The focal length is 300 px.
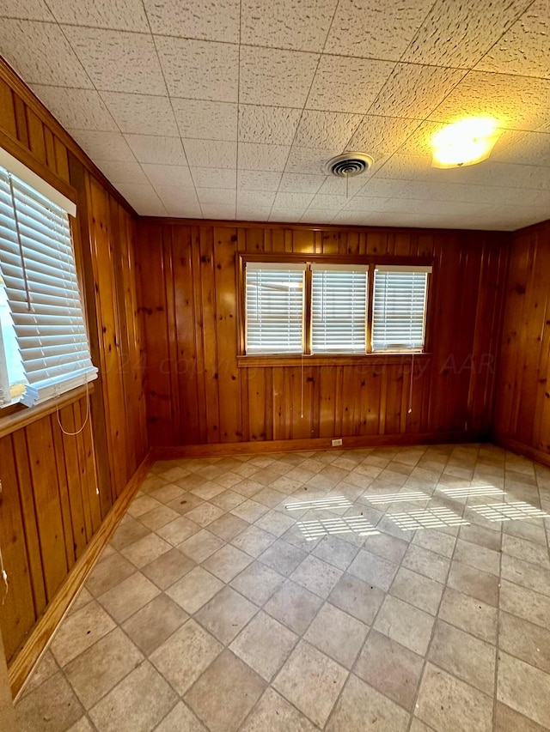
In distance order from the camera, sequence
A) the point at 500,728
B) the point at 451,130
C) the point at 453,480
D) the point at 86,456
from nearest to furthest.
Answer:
the point at 500,728 → the point at 451,130 → the point at 86,456 → the point at 453,480

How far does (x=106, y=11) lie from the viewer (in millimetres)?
937

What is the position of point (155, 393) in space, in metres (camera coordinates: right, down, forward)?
(-1.23, 0.28, 3.02)

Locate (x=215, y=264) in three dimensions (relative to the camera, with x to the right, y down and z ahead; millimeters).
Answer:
(-592, -1005, 2928)

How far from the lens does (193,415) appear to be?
10.1ft

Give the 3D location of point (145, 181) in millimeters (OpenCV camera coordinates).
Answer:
(-921, -1316, 2104)

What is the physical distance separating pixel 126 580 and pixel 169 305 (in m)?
2.22

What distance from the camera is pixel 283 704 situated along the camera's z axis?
1066 mm

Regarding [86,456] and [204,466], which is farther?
[204,466]

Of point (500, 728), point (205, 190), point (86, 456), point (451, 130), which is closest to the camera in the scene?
point (500, 728)

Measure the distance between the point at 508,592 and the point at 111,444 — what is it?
2524 millimetres

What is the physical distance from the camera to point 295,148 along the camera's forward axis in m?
1.70

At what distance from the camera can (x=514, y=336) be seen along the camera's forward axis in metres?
3.27

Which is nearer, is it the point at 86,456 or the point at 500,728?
the point at 500,728

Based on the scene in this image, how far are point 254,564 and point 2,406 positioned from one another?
58.2 inches

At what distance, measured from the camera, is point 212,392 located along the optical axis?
3.10m

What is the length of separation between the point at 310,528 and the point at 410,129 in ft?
8.02

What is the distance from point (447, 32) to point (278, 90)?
629mm

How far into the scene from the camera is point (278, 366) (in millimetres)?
3145

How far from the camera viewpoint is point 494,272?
3305mm

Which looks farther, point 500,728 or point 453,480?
point 453,480

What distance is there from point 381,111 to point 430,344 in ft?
8.16

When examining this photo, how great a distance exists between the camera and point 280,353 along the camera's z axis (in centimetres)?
313
